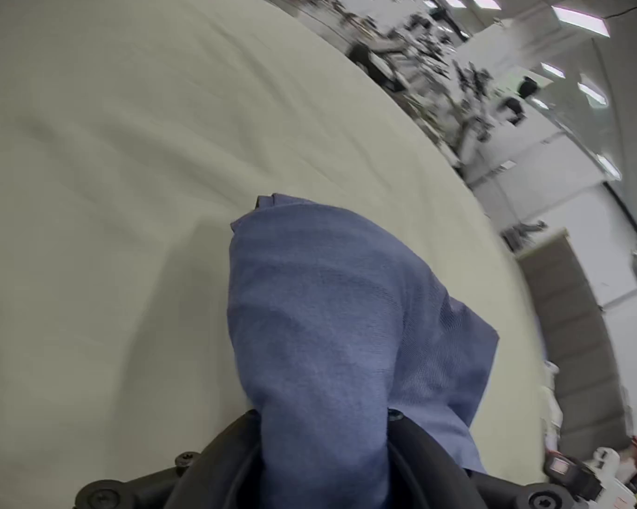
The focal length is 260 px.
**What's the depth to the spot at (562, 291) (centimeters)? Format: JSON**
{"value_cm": 90.8}

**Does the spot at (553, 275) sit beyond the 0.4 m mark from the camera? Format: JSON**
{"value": true}

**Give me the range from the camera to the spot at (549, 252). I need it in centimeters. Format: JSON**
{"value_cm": 101.2}

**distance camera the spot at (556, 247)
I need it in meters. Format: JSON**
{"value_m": 0.990}

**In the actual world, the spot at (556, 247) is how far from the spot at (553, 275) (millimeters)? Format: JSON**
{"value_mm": 150}

